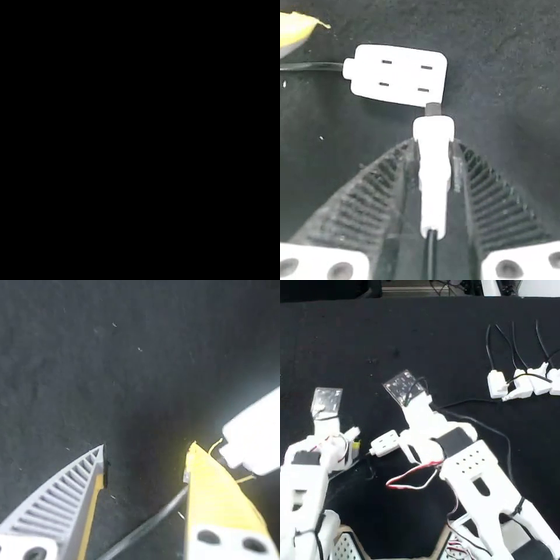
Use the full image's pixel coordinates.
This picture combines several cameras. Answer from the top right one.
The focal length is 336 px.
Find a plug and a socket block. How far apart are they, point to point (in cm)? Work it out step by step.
Plug: pixel (434, 131), depth ~ 12.5 cm
Socket block: pixel (396, 73), depth ~ 17.9 cm
Offset in the image plane ~ 3.5 cm
Depth offset = 17.9 - 12.5 = 5.4 cm
Distance = sqrt(offset in the image plane**2 + depth offset**2) = sqrt(3.5**2 + 5.4**2) = 6.4 cm
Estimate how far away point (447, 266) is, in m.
0.20
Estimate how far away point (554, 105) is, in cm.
19.8
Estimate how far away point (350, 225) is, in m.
0.09
